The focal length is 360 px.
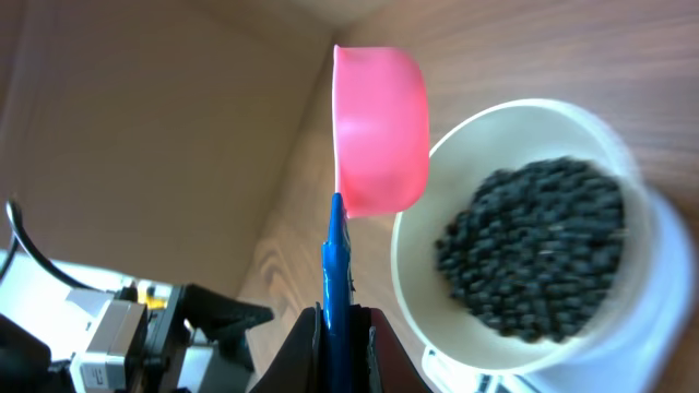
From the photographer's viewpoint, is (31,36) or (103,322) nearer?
(103,322)

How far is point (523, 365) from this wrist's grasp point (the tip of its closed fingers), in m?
0.141

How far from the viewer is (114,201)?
31.97 inches

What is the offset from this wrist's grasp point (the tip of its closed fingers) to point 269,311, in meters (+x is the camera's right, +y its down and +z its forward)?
(-0.068, 0.069, 0.220)

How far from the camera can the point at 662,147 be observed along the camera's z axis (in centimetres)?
23.6

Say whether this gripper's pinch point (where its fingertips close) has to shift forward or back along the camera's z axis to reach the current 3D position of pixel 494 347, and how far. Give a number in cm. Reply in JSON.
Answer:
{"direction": "forward", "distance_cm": 13.3}

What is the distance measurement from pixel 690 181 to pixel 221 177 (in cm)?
85.5

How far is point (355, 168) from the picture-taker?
0.410ft

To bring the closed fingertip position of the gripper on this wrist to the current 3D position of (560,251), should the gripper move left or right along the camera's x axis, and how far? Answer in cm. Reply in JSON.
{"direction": "right", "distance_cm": 13.6}

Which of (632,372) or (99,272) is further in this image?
(99,272)

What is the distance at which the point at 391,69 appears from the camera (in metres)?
0.131

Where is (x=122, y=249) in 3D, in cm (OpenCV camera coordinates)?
(-54.0, 13.0, 85.2)

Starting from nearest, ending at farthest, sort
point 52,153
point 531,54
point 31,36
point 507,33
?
point 531,54
point 507,33
point 31,36
point 52,153

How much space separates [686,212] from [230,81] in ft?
2.745

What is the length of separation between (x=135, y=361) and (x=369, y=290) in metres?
0.295

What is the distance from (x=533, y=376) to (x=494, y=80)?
0.291 metres

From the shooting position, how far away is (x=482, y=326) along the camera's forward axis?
0.252m

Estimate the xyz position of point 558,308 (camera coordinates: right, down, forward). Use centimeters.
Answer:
(13.0, 6.9, 21.5)

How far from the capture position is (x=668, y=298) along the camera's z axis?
0.196 metres

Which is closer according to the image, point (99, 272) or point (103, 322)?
point (103, 322)

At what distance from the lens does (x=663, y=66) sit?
24.9 centimetres

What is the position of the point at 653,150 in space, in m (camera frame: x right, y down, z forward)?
(0.211, -0.031, 0.240)

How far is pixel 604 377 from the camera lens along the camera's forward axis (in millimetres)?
209

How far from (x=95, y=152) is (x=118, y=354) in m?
0.724

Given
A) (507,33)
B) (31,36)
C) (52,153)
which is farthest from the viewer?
(52,153)

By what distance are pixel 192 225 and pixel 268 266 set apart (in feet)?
0.750

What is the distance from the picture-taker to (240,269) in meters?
0.984
